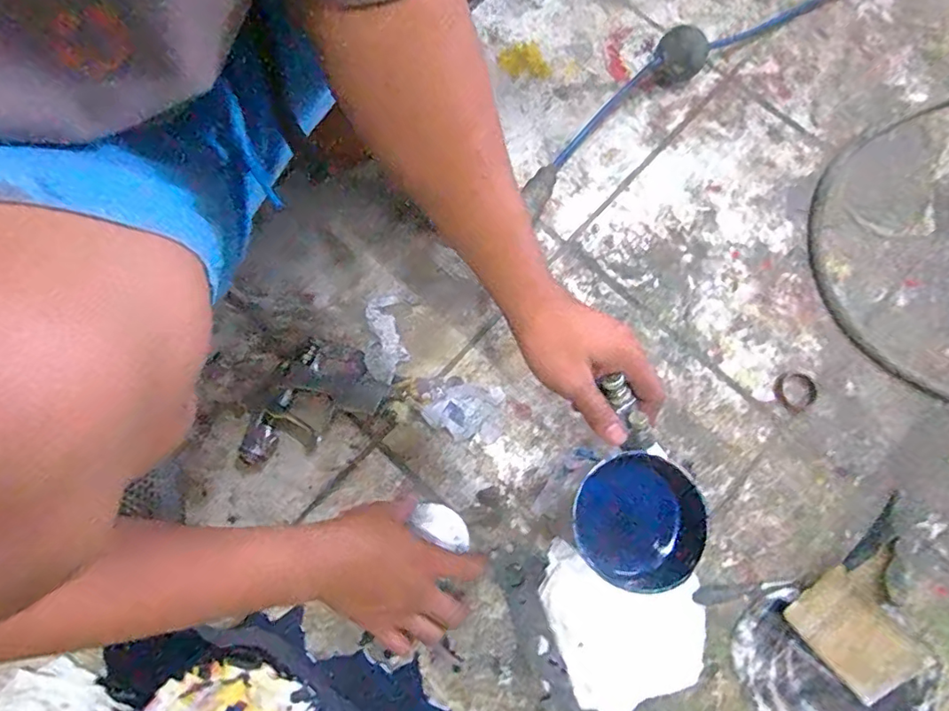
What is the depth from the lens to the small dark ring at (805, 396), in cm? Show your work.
Edges: (772, 393), (818, 393)
True span across the line of sight: about 4.8 cm
Apparent span = 818 - 772 = 46 px
Focal length: about 530 px
Depth = focal length * true span / apparent span = 530 * 4.8 / 46 = 55.3 cm
